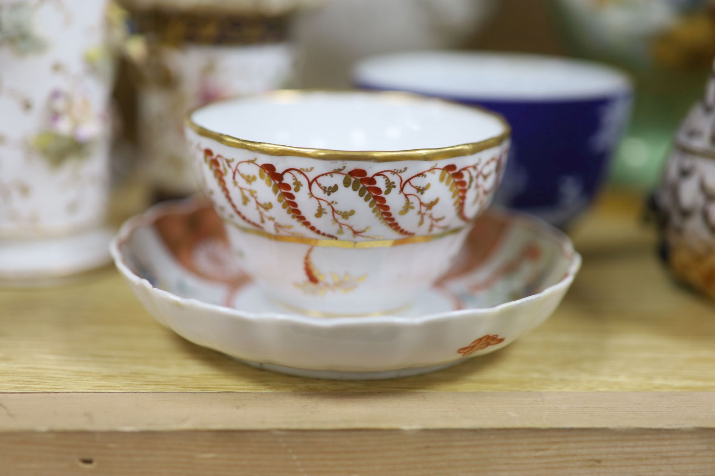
<question>Which is nearer to us in this shot, the cobalt blue bowl at (535, 113) or the gilt decorated cup at (346, 191)?</question>
<answer>gilt decorated cup</answer>
<question>Could you estimate how far the point at (181, 174) is from the camera? (Unit: m) Leave out the unit.</question>
<answer>0.373</answer>
<question>Does the point at (428, 160) fall at a range of less than 0.6 meters from the camera? (yes/no)</question>
<answer>yes</answer>
<question>distance from camera to the point at (268, 107)? (Unit: m) Leave out the unit.</question>
<answer>0.320</answer>
